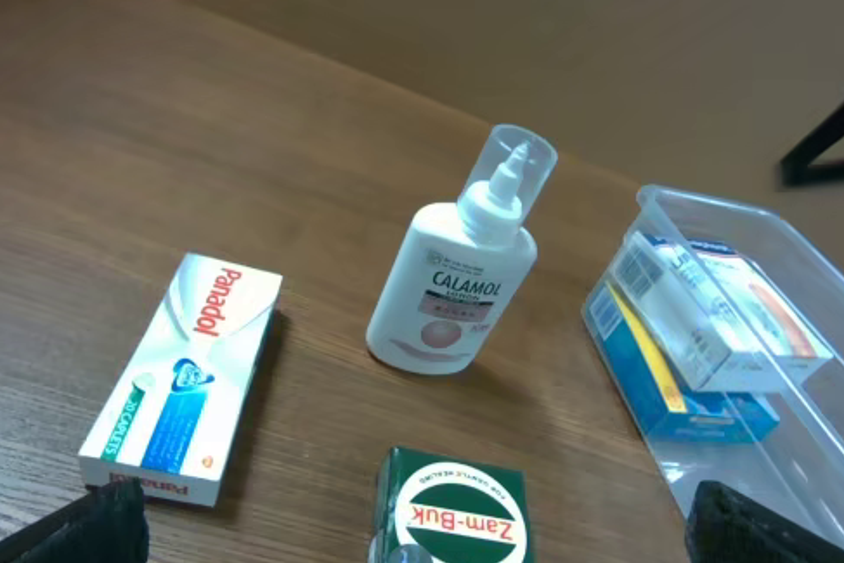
From the image, the width of the small white bottle at (467,255) is estimated at 6.0 cm.
